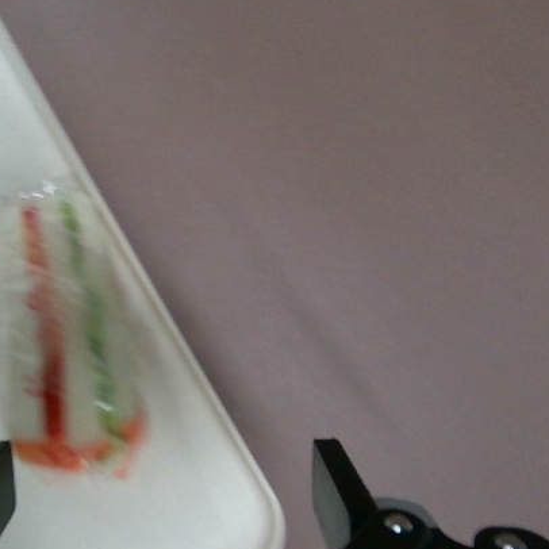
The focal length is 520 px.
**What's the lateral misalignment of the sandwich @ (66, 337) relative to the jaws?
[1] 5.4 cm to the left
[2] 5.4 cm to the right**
1

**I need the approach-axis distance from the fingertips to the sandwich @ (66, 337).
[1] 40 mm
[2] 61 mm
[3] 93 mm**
3

